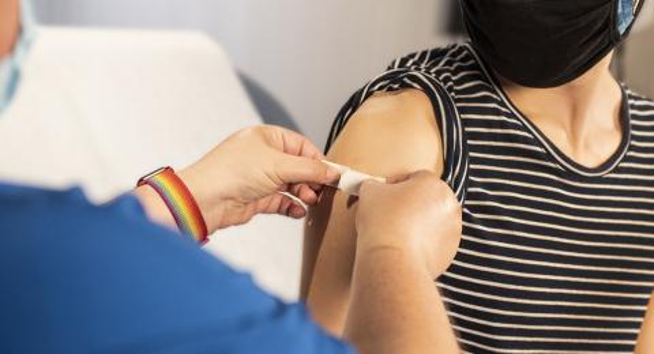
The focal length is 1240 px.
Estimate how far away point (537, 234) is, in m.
1.075
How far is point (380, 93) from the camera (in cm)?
106.2
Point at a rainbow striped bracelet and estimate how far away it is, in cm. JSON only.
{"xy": [179, 202], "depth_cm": 92.7}
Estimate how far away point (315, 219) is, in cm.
105.3
